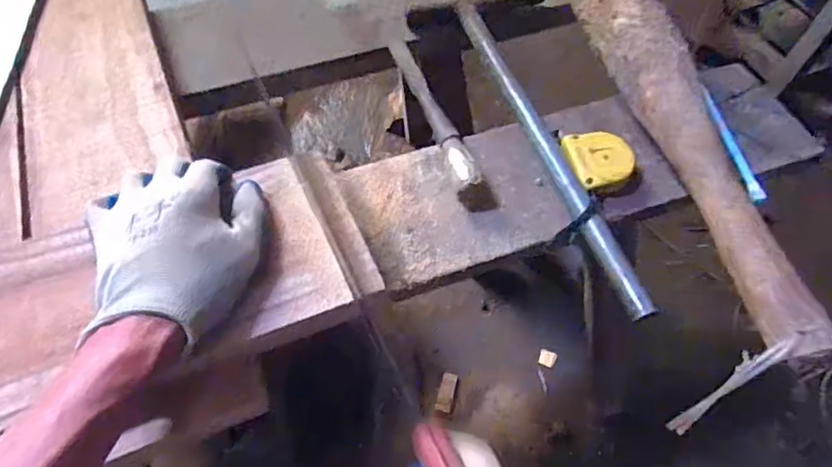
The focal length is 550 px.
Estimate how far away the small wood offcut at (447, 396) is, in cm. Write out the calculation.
Endpoints: (452, 373), (442, 413)
Actual size ≈ 6.5 cm
Apparent size = sqrt((452 - 442)^2 + (413 - 373)^2) = 41 px
Depth = focal length * actual size / apparent size = 550 * 6.5 / 41 = 87.2 cm
